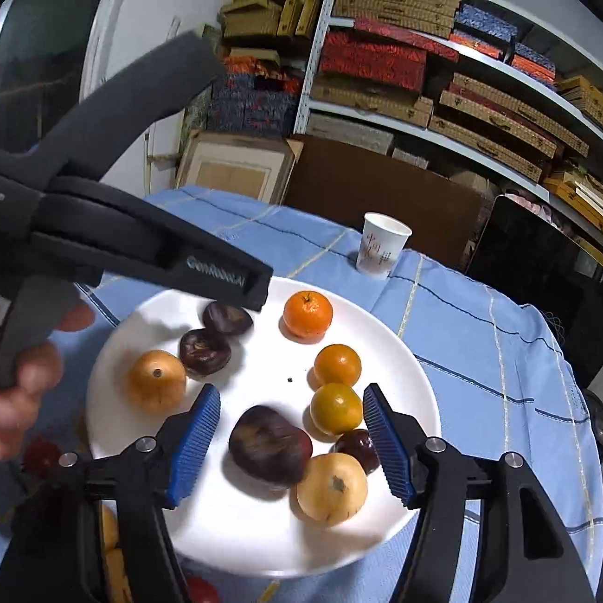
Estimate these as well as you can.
Suppose wrapping paper unrolled sideways across the frame reached the paper cup first and the large dark purple fruit at (269,445) second. Which edge, right or left, did it start at? Answer in JSON.
=> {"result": "right"}
Moving sideways at a steady speed, the white plate at (393,343) would exit the picture slowest by heading which way, right or left? Answer in JSON.
=> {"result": "left"}
Which is safer from a crop that removes the bottom part of the photo, the paper cup or the large dark purple fruit at (269,445)? Answer in JSON.
=> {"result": "the paper cup"}
Would the claim 'the large dark purple fruit at (269,445) sits to the left of the paper cup from the camera's view' be accurate? Answer in JSON.
=> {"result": "yes"}
If a waterline drawn on the image rose steadily from its bottom edge, which of the yellow-orange fruit at (332,487) or the paper cup would it reach first? Answer in JSON.
=> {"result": "the yellow-orange fruit"}
